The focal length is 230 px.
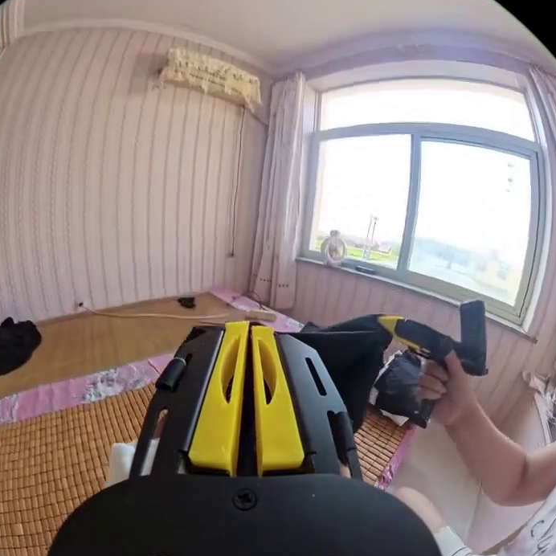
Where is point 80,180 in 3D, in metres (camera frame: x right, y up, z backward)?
(-1.391, 0.809, -1.198)

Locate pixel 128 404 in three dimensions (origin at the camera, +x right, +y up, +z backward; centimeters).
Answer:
(-57.1, -46.4, -64.7)

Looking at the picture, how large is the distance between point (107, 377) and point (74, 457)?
1.437 feet

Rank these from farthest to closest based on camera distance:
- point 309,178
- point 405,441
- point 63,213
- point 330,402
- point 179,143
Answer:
point 309,178
point 179,143
point 63,213
point 405,441
point 330,402

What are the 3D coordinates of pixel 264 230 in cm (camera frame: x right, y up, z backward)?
(-12.4, 46.4, -222.5)

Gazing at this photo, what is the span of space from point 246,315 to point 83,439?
1279 mm

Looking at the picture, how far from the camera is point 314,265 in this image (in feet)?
6.878

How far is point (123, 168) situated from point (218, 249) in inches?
44.04

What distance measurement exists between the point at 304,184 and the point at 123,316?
6.448ft

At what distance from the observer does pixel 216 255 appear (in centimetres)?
213.0

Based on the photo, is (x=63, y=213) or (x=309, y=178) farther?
(x=309, y=178)

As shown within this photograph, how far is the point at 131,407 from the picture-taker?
2.083 ft

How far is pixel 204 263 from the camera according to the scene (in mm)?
2055

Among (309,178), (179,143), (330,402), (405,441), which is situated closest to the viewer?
(330,402)

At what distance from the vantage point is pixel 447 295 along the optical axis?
147.3 cm

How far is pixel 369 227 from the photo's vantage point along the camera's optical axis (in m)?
1.930

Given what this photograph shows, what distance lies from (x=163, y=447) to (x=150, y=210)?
77.18 inches

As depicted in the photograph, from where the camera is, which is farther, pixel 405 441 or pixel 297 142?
pixel 297 142

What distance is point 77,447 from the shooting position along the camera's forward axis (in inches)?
15.58

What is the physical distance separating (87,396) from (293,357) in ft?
3.382

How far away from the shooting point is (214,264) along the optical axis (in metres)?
2.139

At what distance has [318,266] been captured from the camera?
2065 mm

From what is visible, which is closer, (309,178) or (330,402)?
(330,402)
